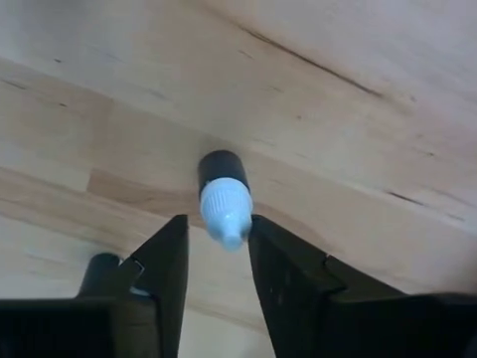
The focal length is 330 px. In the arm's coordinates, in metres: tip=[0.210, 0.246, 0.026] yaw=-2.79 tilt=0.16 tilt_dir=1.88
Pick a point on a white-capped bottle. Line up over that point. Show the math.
White-capped bottle: pixel (224, 203)
Spot straight below the gripper: (226, 233)
Error right in the image: about -0.002 m
Error up in the image: about 0.013 m
Image right, in the arm's axes = (cos(yaw), sin(yaw)) = (cos(-2.79), sin(-2.79)) = (-0.939, -0.344)
Image up, in the arm's axes = (-sin(yaw), cos(yaw)) = (0.344, -0.939)
Move = error right * image right + error up * image up = -0.002 * (-0.939, -0.344) + 0.013 * (0.344, -0.939) = (0.006, -0.012) m
Goal = tip + move = (0.210, 0.246) + (0.006, -0.012) = (0.216, 0.234) m
Length of the move = sqrt(0.006^2 + (-0.012)^2) = 0.013 m
Lined up before moving (within 0.02 m)? 0.013 < 0.02, so yes
